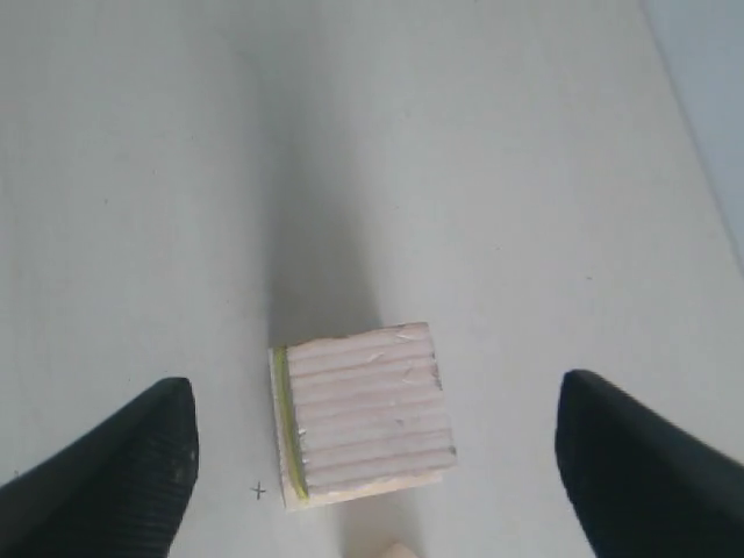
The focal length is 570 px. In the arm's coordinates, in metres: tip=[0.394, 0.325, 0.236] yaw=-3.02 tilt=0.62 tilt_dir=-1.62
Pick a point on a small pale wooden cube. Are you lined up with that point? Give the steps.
Small pale wooden cube: at (363, 419)
Where the gripper would land if it went straight down: (344, 411)
Offset right in the picture ≈ 0.007 m
Offset up in the picture ≈ -0.003 m
Picture right, in the arm's axes = (cos(yaw), sin(yaw)) = (cos(-3.02), sin(-3.02)) = (-0.993, -0.121)
Picture up, in the arm's axes = (-sin(yaw), cos(yaw)) = (0.121, -0.993)
Move = offset right * picture right + offset up * picture up = 0.007 * (-0.993, -0.121) + (-0.003) * (0.121, -0.993) = (-0.007, 0.002) m
New position = tip + move = (0.394, 0.325) + (-0.007, 0.002) = (0.387, 0.327) m
Length of the move = sqrt((-0.007)^2 + 0.002^2) = 0.007 m
Lined up (within 0.02 m)? 0.007 < 0.02, so yes
